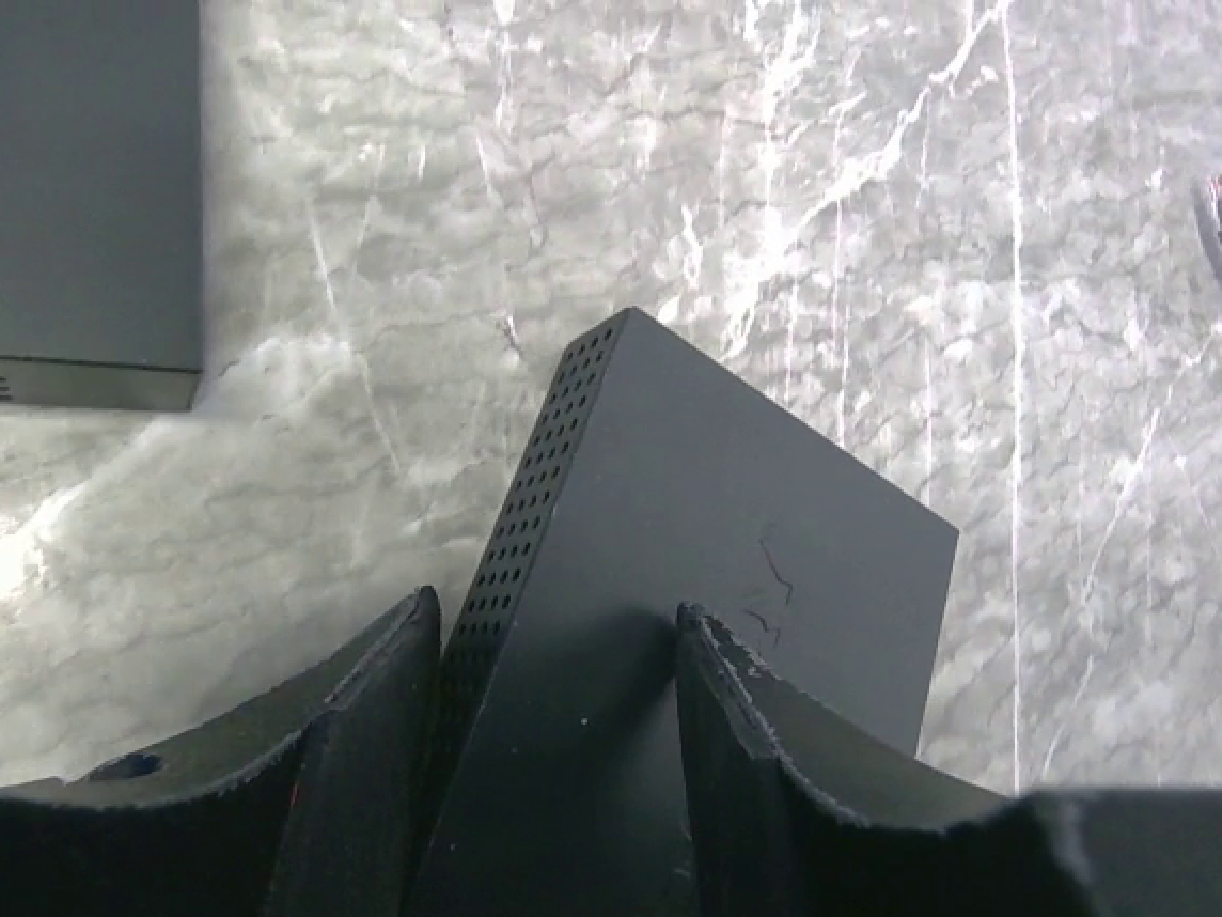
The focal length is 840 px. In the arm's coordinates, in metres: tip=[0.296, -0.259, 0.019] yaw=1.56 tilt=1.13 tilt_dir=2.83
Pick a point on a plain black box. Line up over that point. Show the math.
Plain black box: pixel (56, 107)
Spot straight below the gripper: (560, 617)
Gap right in the picture ≈ -0.083 m
Gap up in the picture ≈ 0.065 m
Picture right, in the arm's axes = (cos(yaw), sin(yaw)) = (cos(1.56), sin(1.56)) = (0.011, 1.000)
Picture up, in the arm's axes = (-sin(yaw), cos(yaw)) = (-1.000, 0.011)
Move = gap right × picture right + gap up × picture up = -0.083 × (0.011, 1.000) + 0.065 × (-1.000, 0.011) = (-0.066, -0.082) m
Target = tip + move = (0.296, -0.259) + (-0.066, -0.082) = (0.230, -0.341) m
Length of the move = √((-0.066)² + (-0.082)²) = 0.105 m
Lined up to begin with (within 0.02 m)? 0.105 ≥ 0.02, so no
